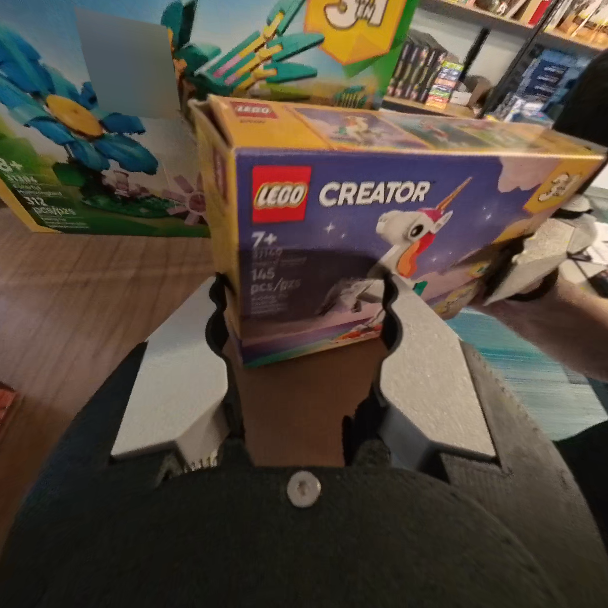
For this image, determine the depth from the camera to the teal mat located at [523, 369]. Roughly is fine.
approx. 67 inches
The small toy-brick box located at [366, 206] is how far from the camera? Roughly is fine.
approx. 4 inches
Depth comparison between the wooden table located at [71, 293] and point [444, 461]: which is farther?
the wooden table located at [71, 293]
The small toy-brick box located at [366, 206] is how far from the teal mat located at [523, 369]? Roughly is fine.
approx. 85 inches
